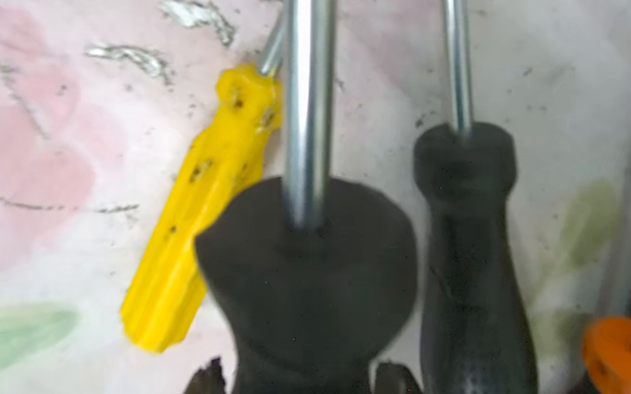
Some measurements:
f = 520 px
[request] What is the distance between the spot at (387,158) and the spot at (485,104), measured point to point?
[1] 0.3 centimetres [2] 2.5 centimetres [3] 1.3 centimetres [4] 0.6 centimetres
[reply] [2]
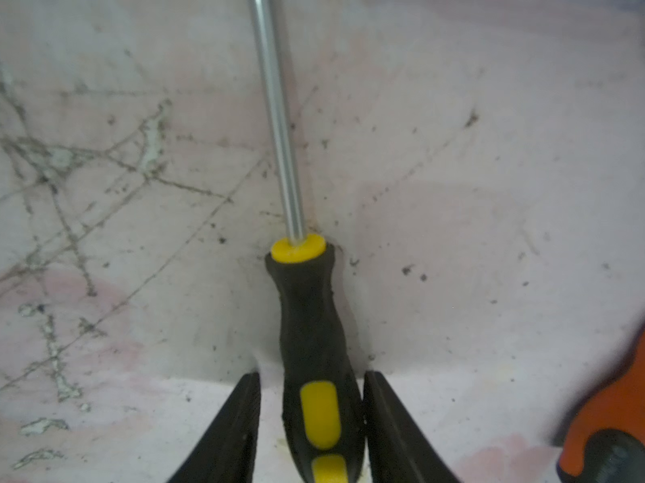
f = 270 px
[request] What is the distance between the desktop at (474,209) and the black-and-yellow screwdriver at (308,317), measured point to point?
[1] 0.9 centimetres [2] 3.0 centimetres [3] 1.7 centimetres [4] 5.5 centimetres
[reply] [4]
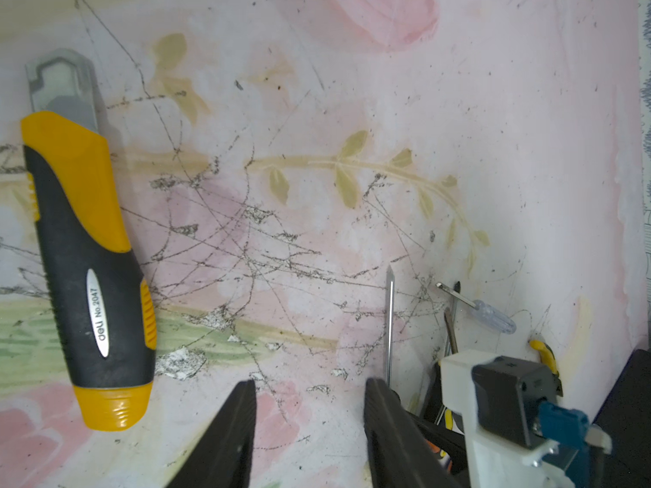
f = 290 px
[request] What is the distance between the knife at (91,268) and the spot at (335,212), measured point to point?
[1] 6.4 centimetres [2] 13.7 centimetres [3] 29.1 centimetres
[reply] [2]
